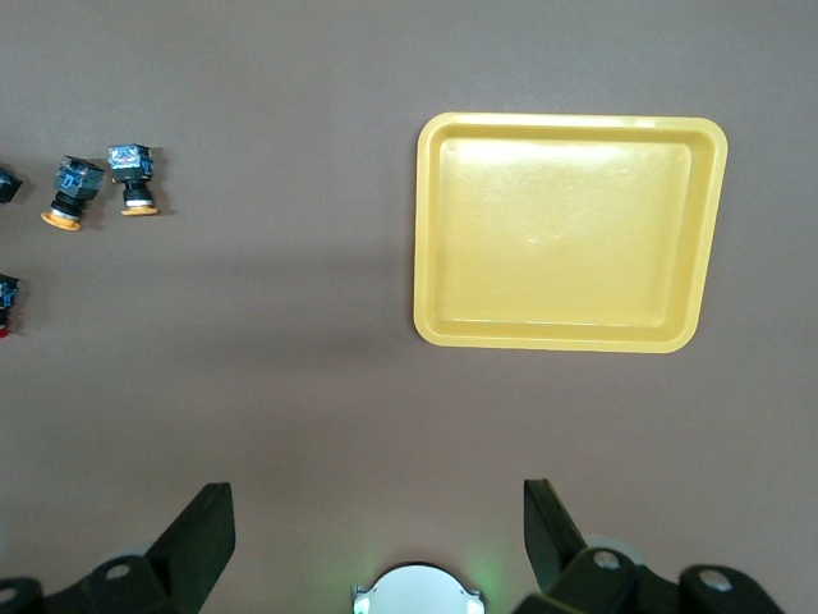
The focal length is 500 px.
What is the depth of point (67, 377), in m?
0.655
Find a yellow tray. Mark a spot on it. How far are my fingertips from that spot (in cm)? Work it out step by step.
Where the fingertips would meet: pixel (379, 489), depth ≈ 16.4 cm
Yellow tray: pixel (564, 229), depth ≈ 57.6 cm
Ahead = object depth - fingertip depth = 57.6 - 16.4 = 41.2 cm
Right of the fingertips ≈ 18.8 cm
Down from the fingertips ≈ -15.2 cm
Distance = √(ahead² + right² + down²) = √(41.2² + 18.8² + (-15.2)²) = 47.8 cm
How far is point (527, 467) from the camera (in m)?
0.656
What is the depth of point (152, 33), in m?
0.543
